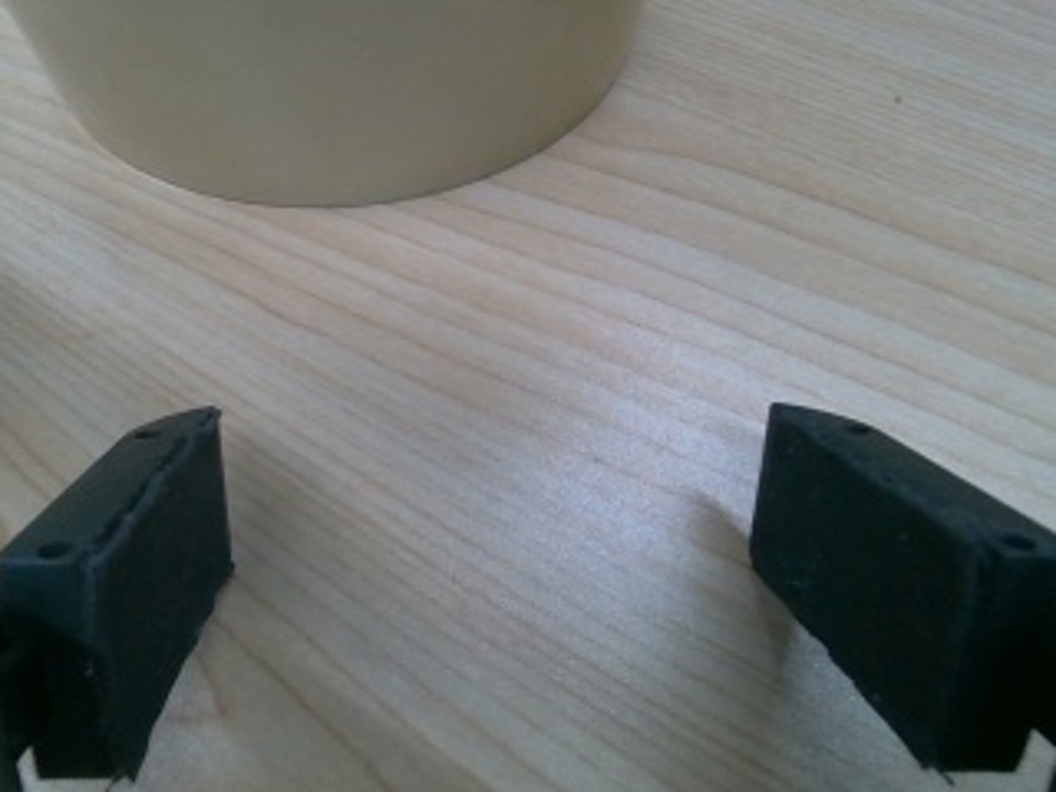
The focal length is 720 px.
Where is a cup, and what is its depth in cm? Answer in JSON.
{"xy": [295, 103], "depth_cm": 11.4}
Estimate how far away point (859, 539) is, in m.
0.071
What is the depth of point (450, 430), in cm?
11.3
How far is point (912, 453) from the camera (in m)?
0.074
